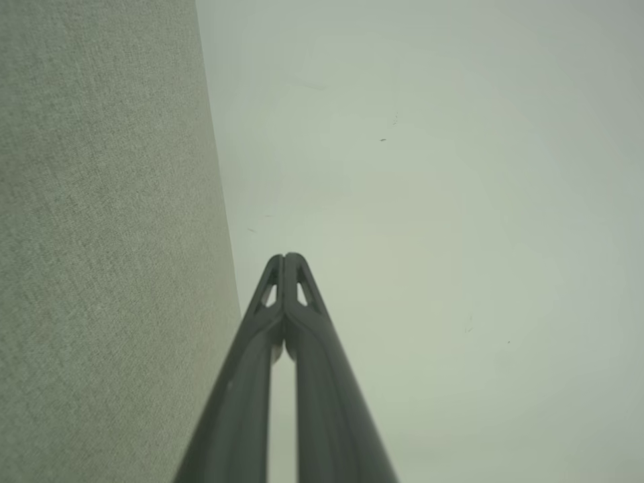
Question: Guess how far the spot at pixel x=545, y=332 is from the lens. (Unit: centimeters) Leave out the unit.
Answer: 65.0

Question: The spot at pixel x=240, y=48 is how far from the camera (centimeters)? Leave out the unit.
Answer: 48.3

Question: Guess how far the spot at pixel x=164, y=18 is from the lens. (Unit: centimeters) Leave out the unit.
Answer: 27.8

